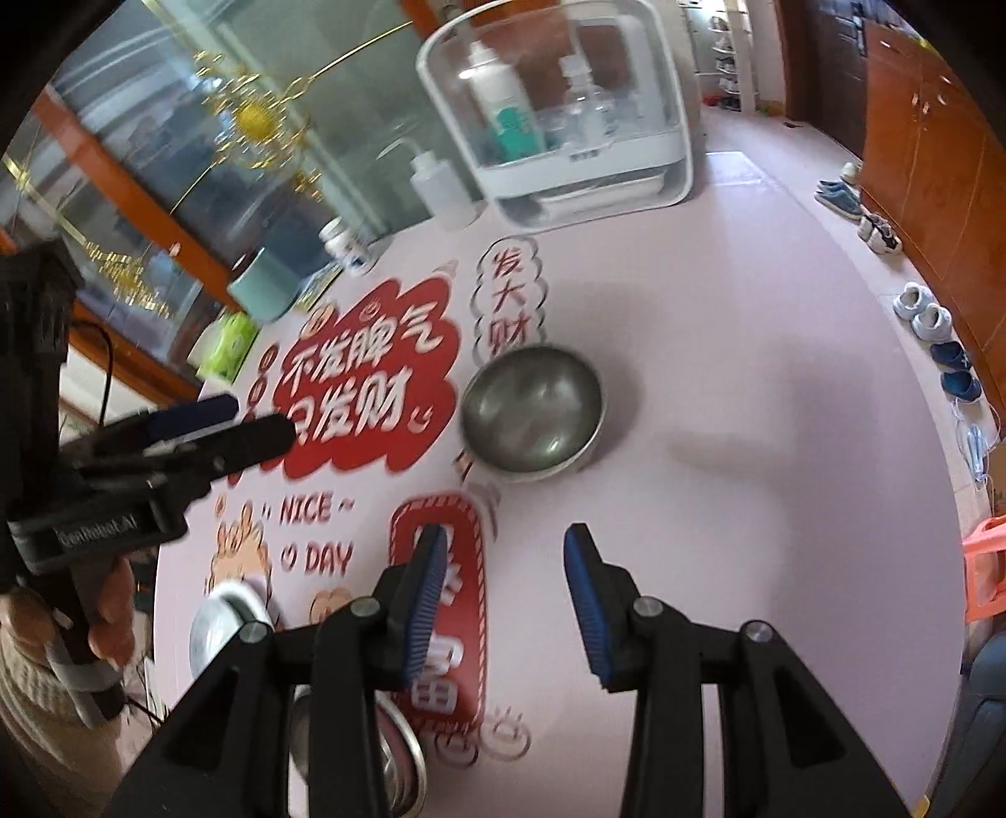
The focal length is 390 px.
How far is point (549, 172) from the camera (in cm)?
34.1
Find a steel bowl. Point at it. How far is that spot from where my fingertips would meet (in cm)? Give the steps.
Where the fingertips would meet: pixel (507, 539), depth ≈ 12.9 cm
Steel bowl: pixel (532, 407), depth ≈ 29.8 cm
Ahead = object depth − fingertip depth = 29.8 − 12.9 = 16.9 cm
Right of the fingertips ≈ 2.1 cm
Down from the fingertips ≈ -5.7 cm
Straight-line distance = √(ahead² + right² + down²) = √(16.9² + 2.1² + (-5.7)²) = 18.0 cm
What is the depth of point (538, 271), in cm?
41.1
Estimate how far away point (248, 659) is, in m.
0.056
